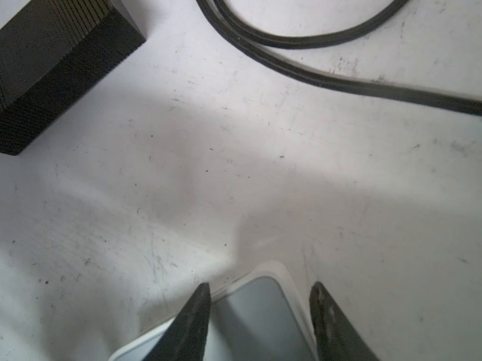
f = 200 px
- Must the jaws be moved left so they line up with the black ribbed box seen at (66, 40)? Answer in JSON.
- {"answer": true}
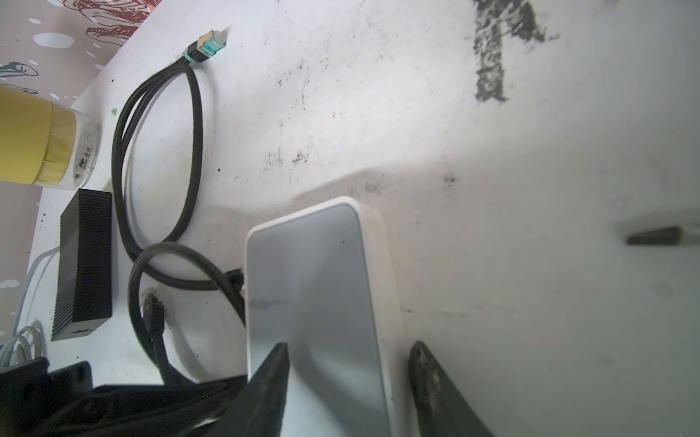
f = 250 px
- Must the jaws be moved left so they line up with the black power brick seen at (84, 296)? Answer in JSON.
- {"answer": true}
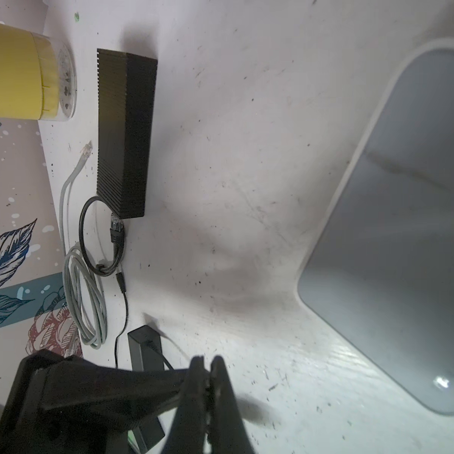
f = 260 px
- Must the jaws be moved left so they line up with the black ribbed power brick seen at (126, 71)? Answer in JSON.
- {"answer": true}
